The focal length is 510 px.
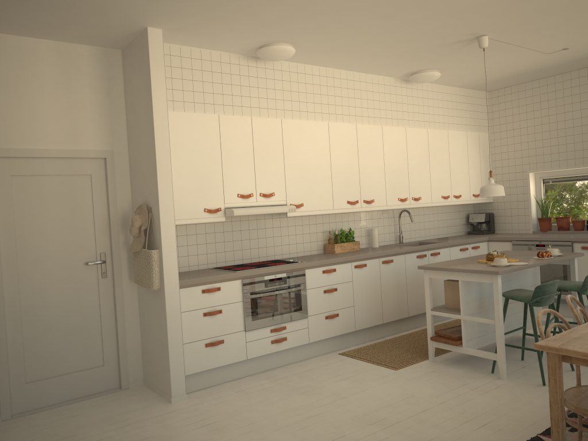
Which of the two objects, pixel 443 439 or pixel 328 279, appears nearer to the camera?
pixel 443 439

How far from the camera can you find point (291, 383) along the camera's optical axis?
4.21m

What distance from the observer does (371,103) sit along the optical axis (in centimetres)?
571

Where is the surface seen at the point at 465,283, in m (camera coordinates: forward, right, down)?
(4.31, 1.46, 0.57)

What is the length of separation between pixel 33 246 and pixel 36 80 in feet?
4.27

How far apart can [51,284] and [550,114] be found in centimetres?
595

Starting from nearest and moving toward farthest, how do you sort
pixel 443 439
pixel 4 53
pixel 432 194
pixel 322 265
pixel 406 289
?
pixel 443 439 → pixel 4 53 → pixel 322 265 → pixel 406 289 → pixel 432 194

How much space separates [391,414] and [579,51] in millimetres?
4265

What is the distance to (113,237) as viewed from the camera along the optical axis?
4.29 m

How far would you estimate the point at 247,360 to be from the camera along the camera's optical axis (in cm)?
446

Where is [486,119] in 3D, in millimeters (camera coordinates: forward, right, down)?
(7046, 2666, -1343)

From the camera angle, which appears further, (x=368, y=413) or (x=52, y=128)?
(x=52, y=128)

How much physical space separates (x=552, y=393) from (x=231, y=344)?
2623mm

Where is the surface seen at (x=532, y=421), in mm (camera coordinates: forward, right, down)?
(3230, 1514, 1301)

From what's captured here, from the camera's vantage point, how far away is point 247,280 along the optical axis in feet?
14.4

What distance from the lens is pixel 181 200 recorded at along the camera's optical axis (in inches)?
170

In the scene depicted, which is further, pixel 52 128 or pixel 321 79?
pixel 321 79

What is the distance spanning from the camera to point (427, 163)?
20.5 feet

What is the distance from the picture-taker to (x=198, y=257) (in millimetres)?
4757

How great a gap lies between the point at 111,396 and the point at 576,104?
236 inches

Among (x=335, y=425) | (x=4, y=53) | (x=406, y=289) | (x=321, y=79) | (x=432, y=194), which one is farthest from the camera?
(x=432, y=194)

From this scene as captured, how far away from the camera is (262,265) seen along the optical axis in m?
4.72

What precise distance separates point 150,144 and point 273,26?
53.1 inches
